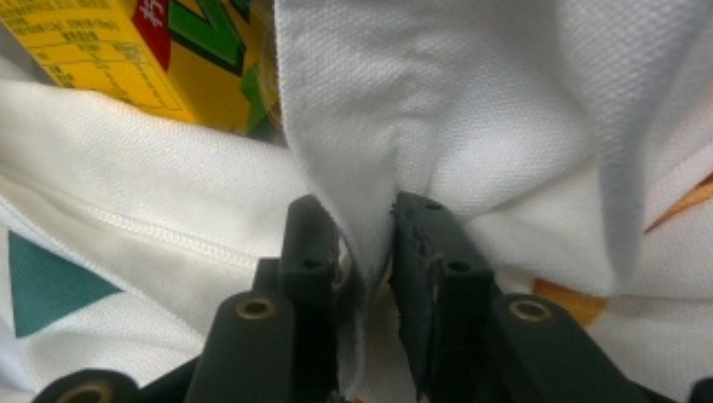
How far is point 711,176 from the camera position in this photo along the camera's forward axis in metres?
0.114

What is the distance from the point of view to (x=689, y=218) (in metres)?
0.112

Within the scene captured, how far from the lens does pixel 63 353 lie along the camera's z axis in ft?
0.358

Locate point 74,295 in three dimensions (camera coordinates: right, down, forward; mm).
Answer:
(-68, 23, 110)

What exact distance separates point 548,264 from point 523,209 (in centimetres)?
1.2

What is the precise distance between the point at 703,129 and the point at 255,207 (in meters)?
0.099

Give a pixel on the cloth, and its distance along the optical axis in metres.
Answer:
(357,171), 0.080 metres

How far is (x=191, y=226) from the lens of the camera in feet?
0.356

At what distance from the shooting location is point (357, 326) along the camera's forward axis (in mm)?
88

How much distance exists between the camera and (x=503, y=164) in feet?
0.316

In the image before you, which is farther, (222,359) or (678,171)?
(678,171)

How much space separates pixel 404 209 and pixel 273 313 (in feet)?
0.108

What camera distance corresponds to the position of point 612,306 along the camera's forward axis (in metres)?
0.103

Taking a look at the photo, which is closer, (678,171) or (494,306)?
(494,306)

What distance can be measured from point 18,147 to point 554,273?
0.137m

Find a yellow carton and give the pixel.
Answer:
(125, 25)

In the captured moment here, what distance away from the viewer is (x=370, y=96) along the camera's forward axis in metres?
0.076

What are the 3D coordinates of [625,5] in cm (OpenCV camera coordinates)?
(3.4, -2.5, 6.5)
